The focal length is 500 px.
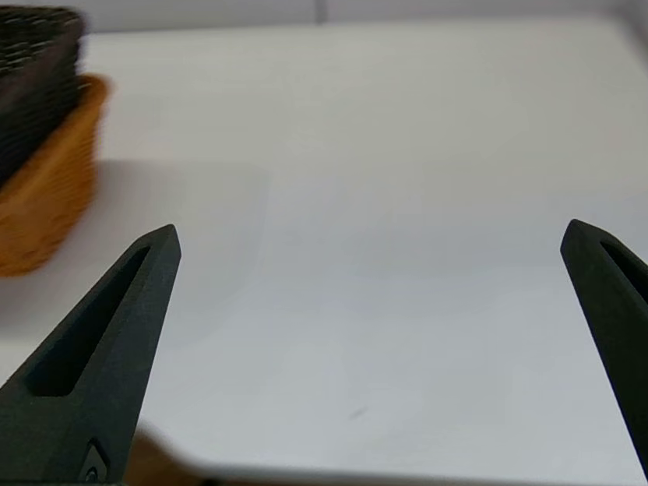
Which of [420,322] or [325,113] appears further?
[325,113]

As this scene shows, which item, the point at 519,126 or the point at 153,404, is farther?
the point at 519,126

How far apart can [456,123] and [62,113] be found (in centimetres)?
36.0

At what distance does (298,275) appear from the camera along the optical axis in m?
0.37

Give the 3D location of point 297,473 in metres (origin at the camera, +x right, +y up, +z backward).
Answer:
(-0.014, -0.125, -0.267)

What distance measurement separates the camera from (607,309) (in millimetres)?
104

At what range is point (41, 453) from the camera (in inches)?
2.58

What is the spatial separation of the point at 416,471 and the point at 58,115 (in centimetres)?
37.8

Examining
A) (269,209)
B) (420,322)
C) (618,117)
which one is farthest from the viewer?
(618,117)

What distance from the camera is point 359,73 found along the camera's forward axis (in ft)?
1.97

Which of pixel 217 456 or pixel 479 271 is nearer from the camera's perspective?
pixel 217 456

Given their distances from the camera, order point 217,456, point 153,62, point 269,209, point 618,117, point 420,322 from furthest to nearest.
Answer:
point 153,62 → point 618,117 → point 269,209 → point 420,322 → point 217,456

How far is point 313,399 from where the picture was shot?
296 millimetres

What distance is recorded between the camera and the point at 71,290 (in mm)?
375

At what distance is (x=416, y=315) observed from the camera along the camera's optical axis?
33.7 cm

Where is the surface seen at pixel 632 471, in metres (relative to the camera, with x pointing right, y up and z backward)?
(0.160, -0.118, -0.254)

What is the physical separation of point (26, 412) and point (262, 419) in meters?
0.23

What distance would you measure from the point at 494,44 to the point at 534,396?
1.619 feet

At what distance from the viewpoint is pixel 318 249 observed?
0.39m

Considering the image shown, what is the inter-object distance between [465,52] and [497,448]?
0.50 metres

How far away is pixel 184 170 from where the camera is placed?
0.48 m

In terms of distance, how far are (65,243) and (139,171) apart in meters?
0.10

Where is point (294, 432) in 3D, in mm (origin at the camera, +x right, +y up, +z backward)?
(-17, -108, -282)
